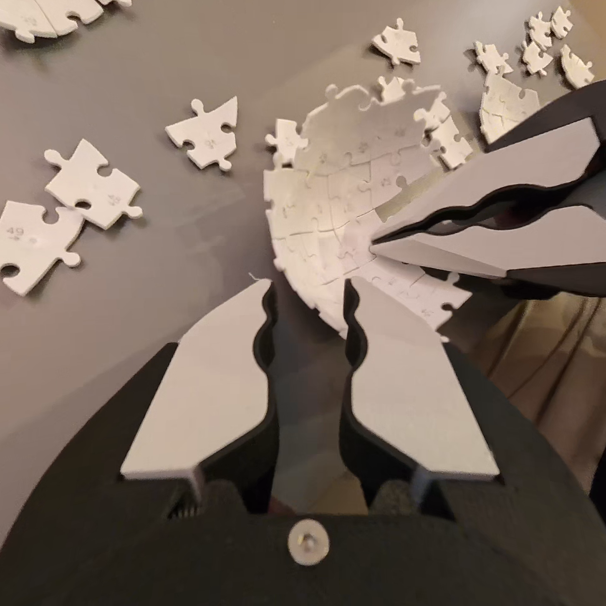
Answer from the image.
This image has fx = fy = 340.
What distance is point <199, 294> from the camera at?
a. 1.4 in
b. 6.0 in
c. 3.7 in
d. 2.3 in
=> b. 6.0 in
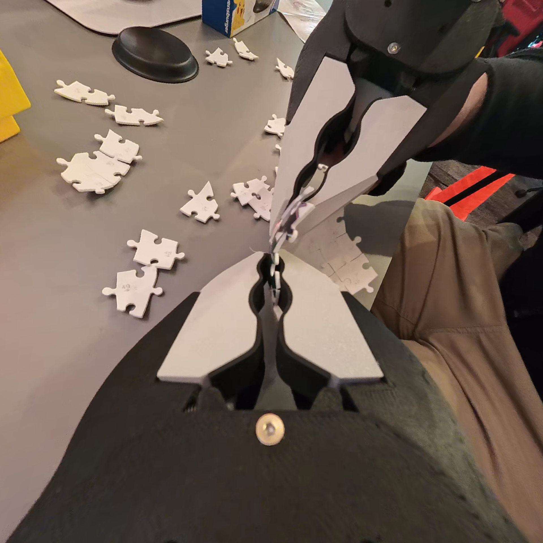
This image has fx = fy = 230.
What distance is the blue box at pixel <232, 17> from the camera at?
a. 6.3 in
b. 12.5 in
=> b. 12.5 in
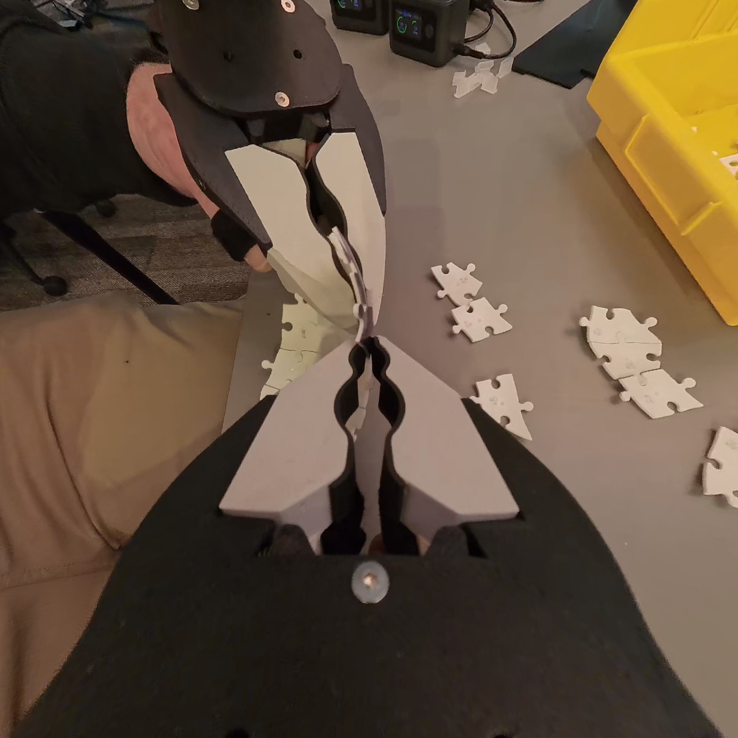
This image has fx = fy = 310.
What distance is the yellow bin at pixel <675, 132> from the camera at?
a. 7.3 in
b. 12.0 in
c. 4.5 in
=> a. 7.3 in
